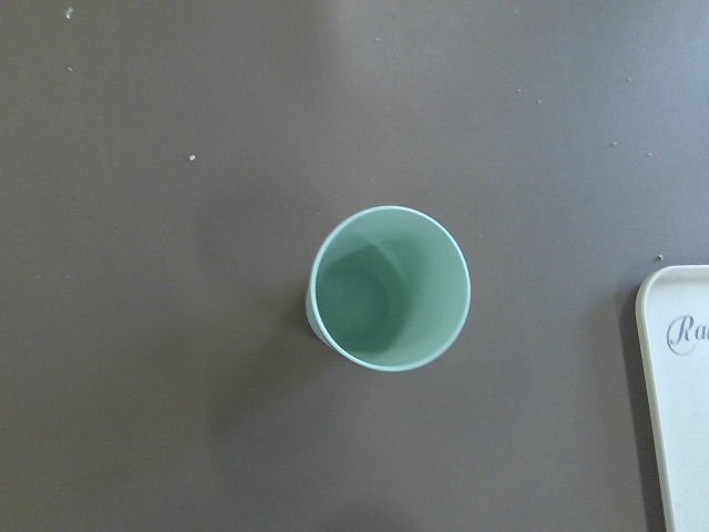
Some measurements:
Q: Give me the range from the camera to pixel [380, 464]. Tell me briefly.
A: I'd estimate 0.30 meters.
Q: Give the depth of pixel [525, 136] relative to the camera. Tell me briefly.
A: It's roughly 0.37 meters from the lens.
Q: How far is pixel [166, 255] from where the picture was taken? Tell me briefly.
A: The depth is 0.29 meters.
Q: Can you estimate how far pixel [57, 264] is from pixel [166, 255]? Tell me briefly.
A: Straight line: 0.06 meters.
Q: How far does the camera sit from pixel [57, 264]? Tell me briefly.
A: About 0.28 meters.
